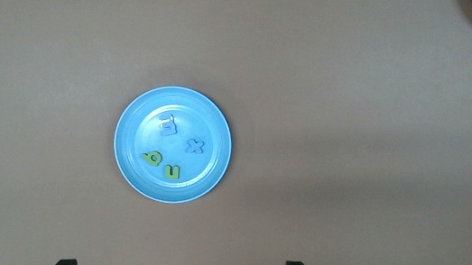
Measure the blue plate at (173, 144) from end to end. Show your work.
Actual size: about 19.8 cm
Edges: (173, 86), (173, 202)
Size in the image = 202 - 86 = 116 px
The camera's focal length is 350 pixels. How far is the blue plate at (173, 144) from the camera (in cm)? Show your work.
Depth = focal length * actual size / size in the image = 350 * 19.8 / 116 = 59.7 cm
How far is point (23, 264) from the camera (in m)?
0.649
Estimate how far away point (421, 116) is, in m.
0.603
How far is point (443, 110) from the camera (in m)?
0.600
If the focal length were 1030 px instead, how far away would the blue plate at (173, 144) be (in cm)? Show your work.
Depth = focal length * actual size / size in the image = 1030 * 19.8 / 116 = 175.8 cm
